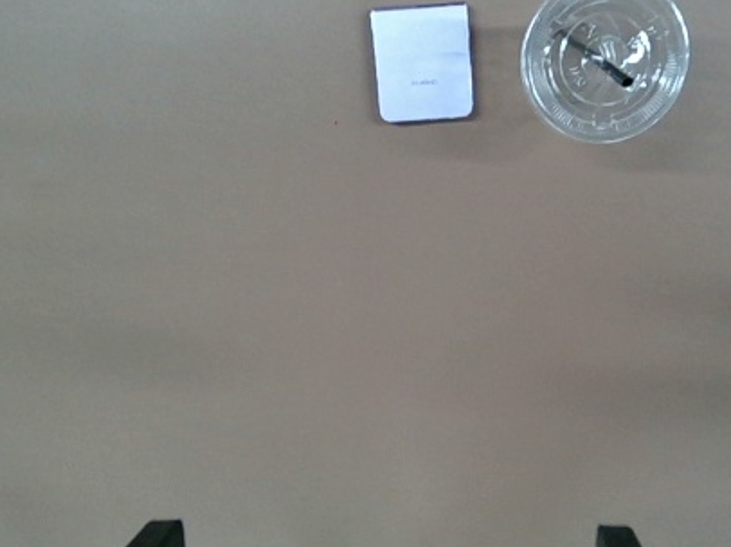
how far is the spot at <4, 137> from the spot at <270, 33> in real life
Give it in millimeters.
251

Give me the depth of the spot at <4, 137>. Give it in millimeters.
630

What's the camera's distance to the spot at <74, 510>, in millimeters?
730

